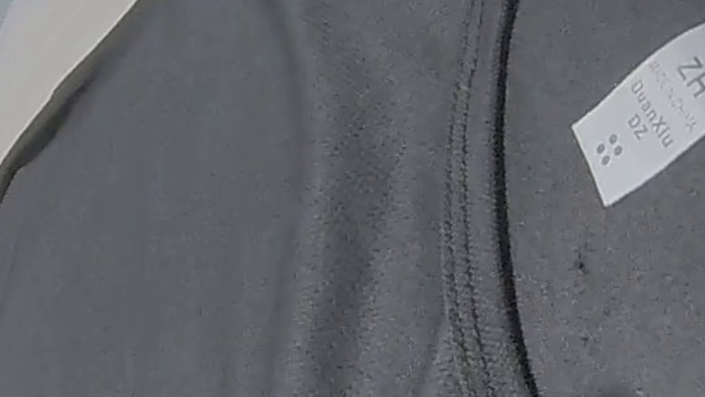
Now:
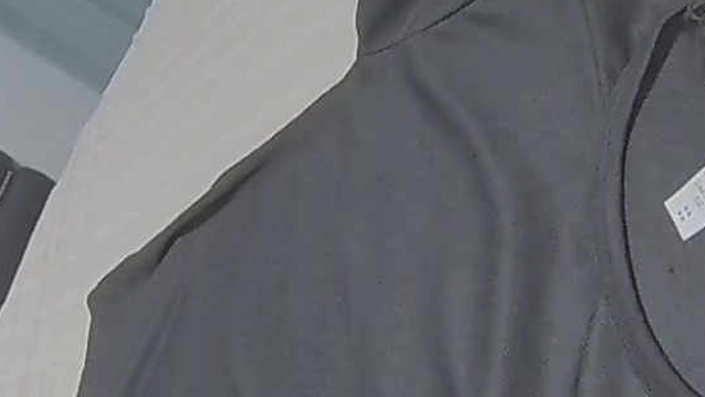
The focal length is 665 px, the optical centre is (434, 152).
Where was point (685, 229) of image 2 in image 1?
[610, 182]
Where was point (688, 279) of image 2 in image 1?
[613, 289]
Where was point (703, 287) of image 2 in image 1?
[641, 310]
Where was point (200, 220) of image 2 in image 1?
[39, 147]
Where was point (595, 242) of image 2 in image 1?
[448, 197]
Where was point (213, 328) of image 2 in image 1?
[33, 288]
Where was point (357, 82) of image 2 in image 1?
out of view
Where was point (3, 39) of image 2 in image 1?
out of view
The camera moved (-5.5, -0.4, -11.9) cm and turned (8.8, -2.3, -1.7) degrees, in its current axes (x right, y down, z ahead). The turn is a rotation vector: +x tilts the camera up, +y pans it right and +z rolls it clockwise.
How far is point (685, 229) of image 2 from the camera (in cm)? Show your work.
Same point in image 1: (610, 182)
Lens distortion: too large to triangulate
Estimated depth ≈ 23.2 cm
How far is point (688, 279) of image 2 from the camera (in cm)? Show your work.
Same point in image 1: (613, 289)
Lens distortion: too large to triangulate
Estimated depth ≈ 22.2 cm
